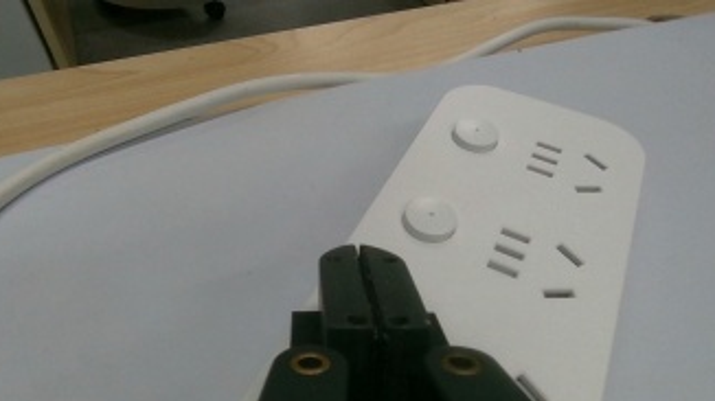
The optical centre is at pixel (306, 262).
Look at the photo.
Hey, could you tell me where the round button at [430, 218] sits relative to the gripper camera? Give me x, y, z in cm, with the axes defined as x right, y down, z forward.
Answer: 3.3, -1.2, 12.8
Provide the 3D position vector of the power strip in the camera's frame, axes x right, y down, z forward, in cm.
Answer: 5.4, -1.4, 13.3
